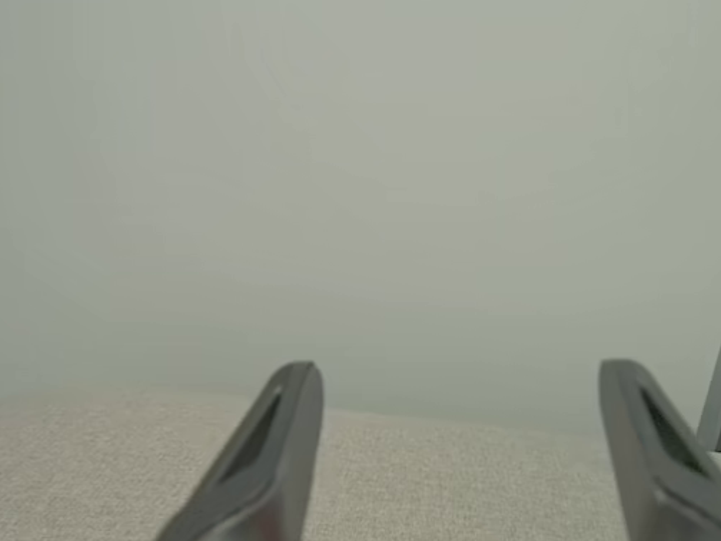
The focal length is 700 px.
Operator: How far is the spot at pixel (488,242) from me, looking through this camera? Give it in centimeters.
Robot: 71.9 centimeters
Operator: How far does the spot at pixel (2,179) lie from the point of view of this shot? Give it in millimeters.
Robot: 761 millimeters
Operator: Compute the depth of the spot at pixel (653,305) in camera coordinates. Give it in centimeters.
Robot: 71.7 centimeters
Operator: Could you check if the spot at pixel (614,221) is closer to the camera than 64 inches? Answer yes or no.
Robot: Yes
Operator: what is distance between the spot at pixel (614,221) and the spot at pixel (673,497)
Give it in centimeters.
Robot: 66.8 centimeters
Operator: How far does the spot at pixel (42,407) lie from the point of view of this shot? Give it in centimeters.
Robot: 50.8 centimeters
